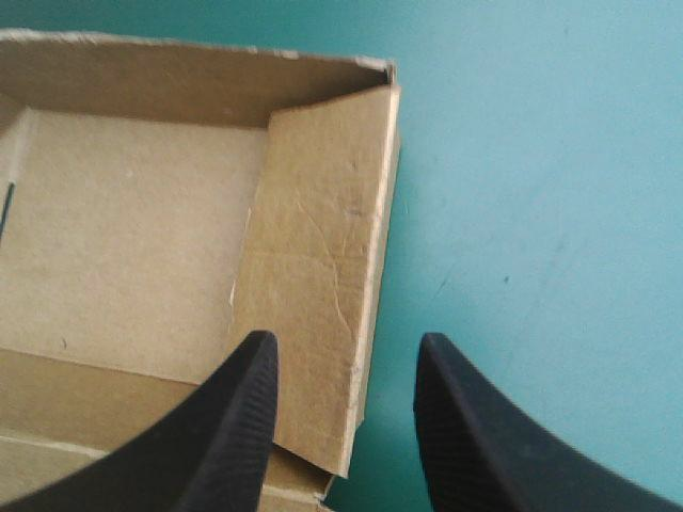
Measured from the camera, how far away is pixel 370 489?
0.32 metres

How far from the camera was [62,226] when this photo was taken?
0.37 meters

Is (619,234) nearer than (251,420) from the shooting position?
No

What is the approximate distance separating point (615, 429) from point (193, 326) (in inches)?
10.24

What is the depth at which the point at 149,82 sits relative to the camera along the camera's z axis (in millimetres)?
312

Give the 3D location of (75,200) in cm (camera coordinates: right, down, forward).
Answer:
(-18.6, -2.2, 37.2)

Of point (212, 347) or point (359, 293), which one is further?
point (212, 347)

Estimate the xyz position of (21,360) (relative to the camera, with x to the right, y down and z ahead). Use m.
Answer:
(-0.204, 0.083, 0.341)

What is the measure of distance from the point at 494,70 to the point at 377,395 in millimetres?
222

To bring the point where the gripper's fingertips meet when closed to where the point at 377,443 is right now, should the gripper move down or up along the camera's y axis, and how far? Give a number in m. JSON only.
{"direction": "down", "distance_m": 0.096}

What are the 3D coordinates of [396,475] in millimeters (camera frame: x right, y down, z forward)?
(33, 145, 316)

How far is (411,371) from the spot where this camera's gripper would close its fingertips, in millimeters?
213

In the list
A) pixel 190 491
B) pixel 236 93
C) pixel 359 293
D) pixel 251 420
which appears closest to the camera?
pixel 190 491

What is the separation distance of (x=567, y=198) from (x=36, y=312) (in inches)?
14.02

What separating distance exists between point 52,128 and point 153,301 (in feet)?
0.49

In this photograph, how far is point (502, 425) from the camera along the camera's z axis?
0.08 metres

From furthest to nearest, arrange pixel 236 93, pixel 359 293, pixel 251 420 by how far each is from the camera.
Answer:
pixel 236 93, pixel 359 293, pixel 251 420

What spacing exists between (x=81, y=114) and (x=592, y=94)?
0.35 m

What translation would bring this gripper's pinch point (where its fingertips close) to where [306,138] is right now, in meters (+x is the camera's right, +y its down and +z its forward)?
(-0.020, -0.084, 0.173)

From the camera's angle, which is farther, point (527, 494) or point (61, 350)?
point (61, 350)

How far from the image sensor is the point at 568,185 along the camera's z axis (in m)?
0.33

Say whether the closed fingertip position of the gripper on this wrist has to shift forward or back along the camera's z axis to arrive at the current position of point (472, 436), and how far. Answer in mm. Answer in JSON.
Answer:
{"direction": "back", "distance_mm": 44}

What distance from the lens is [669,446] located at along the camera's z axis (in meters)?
0.29

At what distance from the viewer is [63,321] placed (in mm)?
359

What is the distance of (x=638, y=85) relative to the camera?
0.33 metres

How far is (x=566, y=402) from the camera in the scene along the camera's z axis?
30.7 cm

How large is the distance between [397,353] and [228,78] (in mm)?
191
